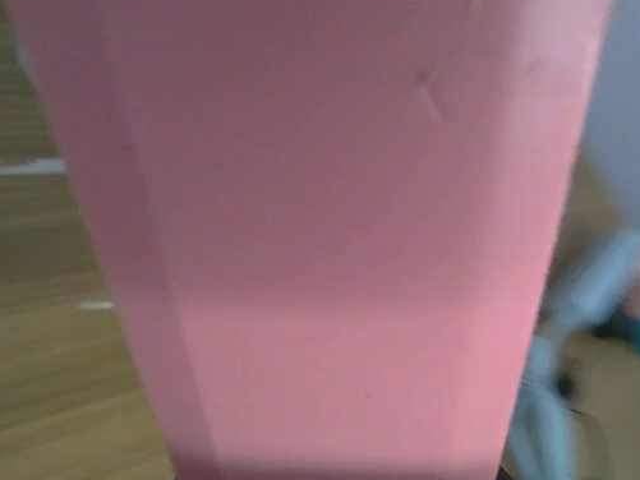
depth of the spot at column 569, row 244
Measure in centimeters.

54.5 centimeters

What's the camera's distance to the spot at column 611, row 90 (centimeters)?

68.0 centimeters

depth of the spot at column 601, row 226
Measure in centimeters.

60.6 centimeters

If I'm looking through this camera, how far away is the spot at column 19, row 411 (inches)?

8.9 inches

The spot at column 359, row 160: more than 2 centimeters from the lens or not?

yes

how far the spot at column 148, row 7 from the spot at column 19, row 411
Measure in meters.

0.244 meters

